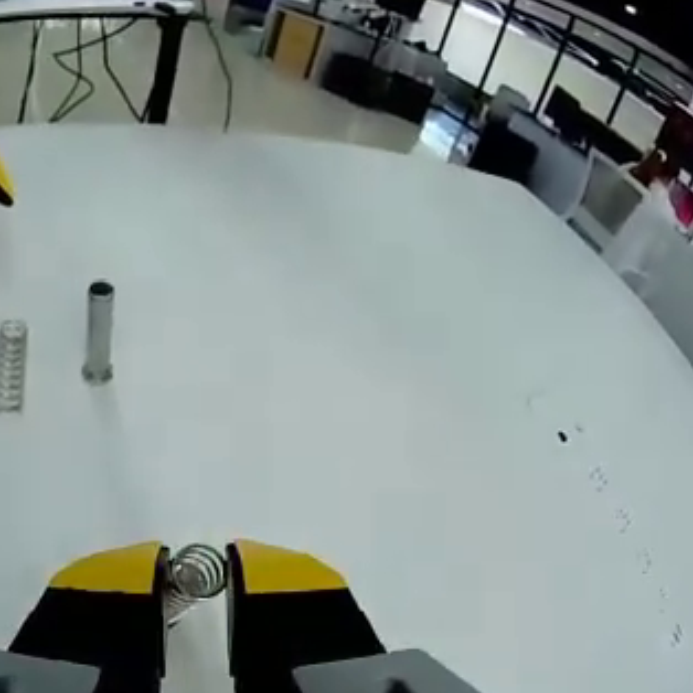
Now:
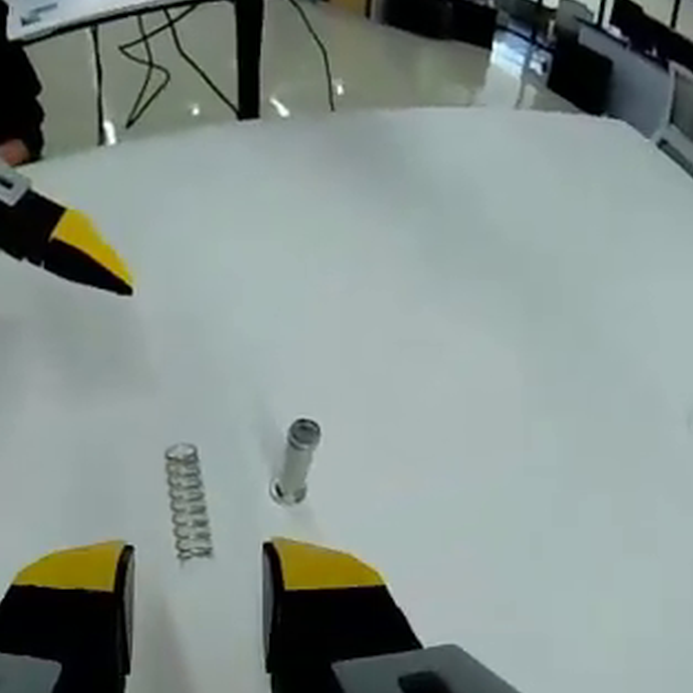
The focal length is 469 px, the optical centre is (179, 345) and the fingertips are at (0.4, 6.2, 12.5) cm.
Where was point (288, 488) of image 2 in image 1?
[95, 369]
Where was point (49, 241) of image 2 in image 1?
out of view
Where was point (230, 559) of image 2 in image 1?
[36, 418]
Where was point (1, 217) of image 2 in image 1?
out of view
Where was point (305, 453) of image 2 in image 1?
[98, 308]
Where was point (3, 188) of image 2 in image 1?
out of view
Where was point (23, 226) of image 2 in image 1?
out of view
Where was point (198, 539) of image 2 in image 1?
[10, 398]
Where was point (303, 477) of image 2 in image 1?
[107, 354]
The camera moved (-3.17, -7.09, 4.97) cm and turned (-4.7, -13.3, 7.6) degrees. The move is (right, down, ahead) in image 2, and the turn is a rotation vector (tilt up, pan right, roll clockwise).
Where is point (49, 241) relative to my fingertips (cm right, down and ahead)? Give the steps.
Same point in image 1: out of view, so can't triangulate
Estimated depth ~ 20.6 cm
Right of the camera ~ -6.0 cm
Down from the camera ~ -4.8 cm
From the fingertips = (right, down, depth) - fingertips = (-6.0, -4.8, 20.6) - (0.4, 6.2, 12.5) = (-6.4, -11.0, 8.1) cm
Is that point where the fingertips would close? no
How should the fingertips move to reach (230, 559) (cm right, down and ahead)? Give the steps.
Same point in image 1: (36, 418)
Lens distortion: too large to triangulate
Estimated depth ~ 18.6 cm
Right of the camera ~ 2.2 cm
Down from the camera ~ 9.2 cm
From the fingertips = (right, down, depth) - fingertips = (2.2, 9.2, 18.6) - (0.4, 6.2, 12.5) = (1.8, 3.0, 6.1) cm
Is that point where the fingertips would close? no
